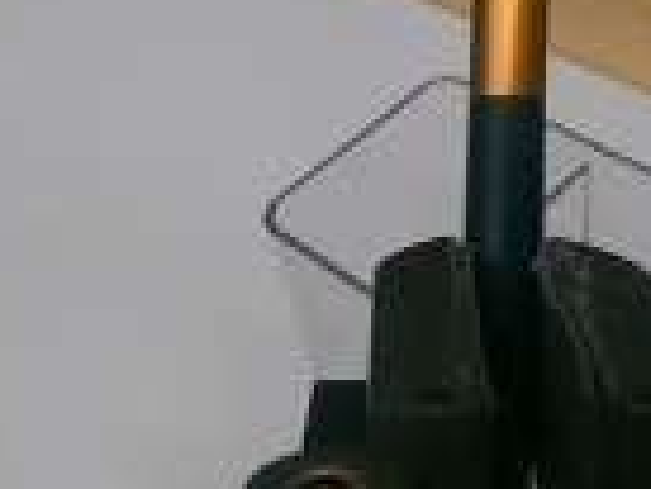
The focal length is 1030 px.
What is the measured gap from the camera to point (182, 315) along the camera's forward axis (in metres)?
0.34

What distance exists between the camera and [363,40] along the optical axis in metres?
0.43

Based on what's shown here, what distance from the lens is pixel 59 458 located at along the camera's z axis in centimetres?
31.3

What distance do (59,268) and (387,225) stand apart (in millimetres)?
161

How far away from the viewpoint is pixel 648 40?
0.44m

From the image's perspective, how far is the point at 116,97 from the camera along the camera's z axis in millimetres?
432

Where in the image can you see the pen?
[506,26]

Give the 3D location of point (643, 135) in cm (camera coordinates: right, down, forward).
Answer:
(11.6, -3.9, 36.8)

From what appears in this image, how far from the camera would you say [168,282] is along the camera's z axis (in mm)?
356

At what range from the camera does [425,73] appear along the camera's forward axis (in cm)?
41.2

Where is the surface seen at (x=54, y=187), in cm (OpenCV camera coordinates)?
(-10.0, -2.1, 39.9)

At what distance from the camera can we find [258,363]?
325mm

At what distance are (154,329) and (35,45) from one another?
0.591ft

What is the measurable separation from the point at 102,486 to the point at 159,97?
179 millimetres
